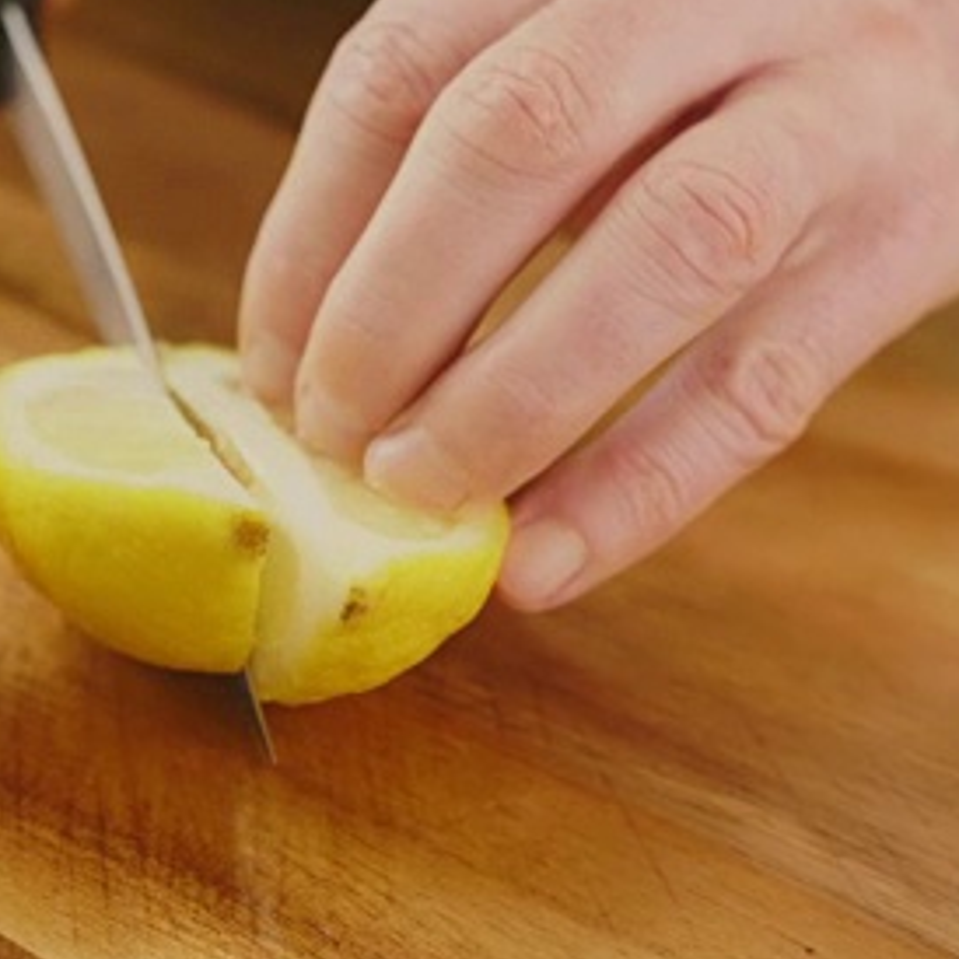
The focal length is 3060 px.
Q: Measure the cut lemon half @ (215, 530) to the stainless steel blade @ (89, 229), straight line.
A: 79 millimeters
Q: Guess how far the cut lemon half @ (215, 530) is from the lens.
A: 325 millimeters
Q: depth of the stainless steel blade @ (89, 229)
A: 392 millimeters
